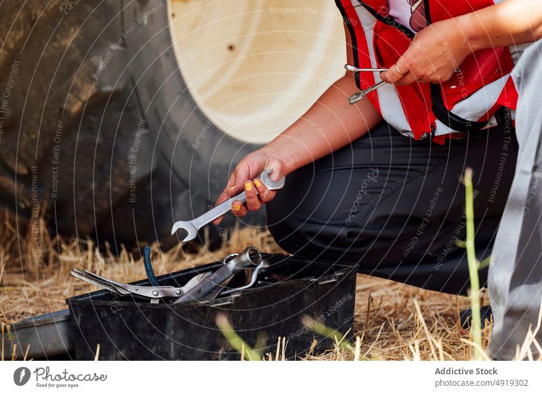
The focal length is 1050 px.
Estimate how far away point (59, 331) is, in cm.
153.9
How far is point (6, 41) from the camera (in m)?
2.03
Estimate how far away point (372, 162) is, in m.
1.76
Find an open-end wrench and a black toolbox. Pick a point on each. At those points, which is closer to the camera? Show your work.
Open-end wrench: at (221, 208), depth ≈ 166.0 cm
Black toolbox: at (200, 323), depth ≈ 149.1 cm
Compare the depths: 149.1 < 166.0
Answer: black toolbox
